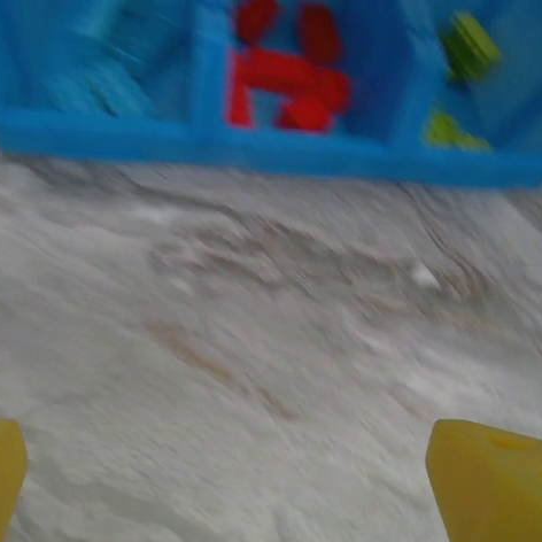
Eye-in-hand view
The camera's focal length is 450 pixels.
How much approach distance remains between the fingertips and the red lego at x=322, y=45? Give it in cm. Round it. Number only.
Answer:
43
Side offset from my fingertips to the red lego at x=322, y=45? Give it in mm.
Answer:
right by 95
